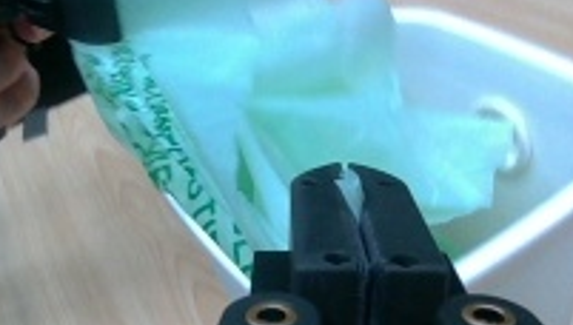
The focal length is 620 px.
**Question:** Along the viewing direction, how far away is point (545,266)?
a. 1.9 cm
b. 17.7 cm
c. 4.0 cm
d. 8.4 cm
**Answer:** b.

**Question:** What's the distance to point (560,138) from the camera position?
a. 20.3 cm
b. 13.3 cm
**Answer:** a.

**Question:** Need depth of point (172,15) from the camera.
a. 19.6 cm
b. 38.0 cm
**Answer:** a.

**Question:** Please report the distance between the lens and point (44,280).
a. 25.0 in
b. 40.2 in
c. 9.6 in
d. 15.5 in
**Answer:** d.

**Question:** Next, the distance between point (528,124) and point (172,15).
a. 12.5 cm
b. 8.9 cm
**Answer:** a.

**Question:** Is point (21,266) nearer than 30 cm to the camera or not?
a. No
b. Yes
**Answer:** a.

